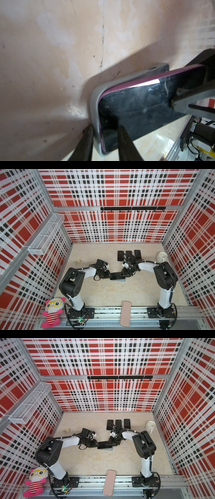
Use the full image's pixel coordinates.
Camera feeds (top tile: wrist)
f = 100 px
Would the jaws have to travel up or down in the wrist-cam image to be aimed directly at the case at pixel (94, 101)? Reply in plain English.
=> Go up to aim at the case at pixel (94, 101).
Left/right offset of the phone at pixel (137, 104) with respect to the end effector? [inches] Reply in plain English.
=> 1.3 in to the right, more or less.
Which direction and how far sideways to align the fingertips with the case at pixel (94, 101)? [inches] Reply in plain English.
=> About 0.3 in to the left.
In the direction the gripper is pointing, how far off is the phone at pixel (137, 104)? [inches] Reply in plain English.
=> 0.6 in ahead.
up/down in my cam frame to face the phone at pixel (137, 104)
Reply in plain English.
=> It's up.
